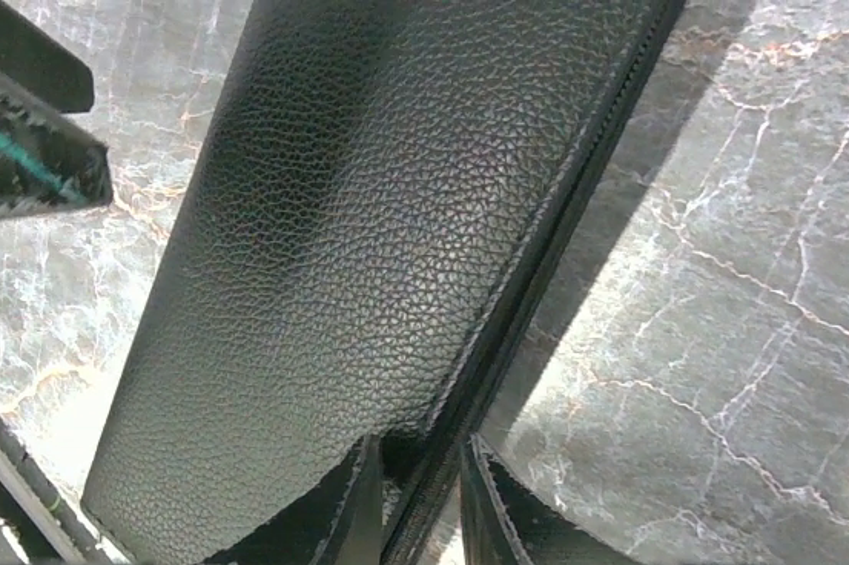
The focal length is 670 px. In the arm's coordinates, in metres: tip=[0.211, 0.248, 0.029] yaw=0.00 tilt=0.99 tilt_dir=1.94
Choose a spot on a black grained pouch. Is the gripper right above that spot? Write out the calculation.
Black grained pouch: at (418, 122)
Spot straight below the gripper: (426, 446)
Error right in the image ~ -0.003 m
Error up in the image ~ 0.075 m
Image right, in the arm's axes = (cos(yaw), sin(yaw)) = (cos(0.00), sin(0.00)) = (1.000, 0.000)
Image up, in the arm's axes = (-sin(yaw), cos(yaw)) = (0.000, 1.000)
Move = error right * image right + error up * image up = -0.003 * (1.000, 0.000) + 0.075 * (0.000, 1.000) = (-0.003, 0.075) m
Goal = tip + move = (0.211, 0.248) + (-0.003, 0.075) = (0.208, 0.323) m
Distance to move = sqrt((-0.003)**2 + 0.075**2) = 0.075 m
Lined up (within 0.02 m)? 0.075 >= 0.02, so no
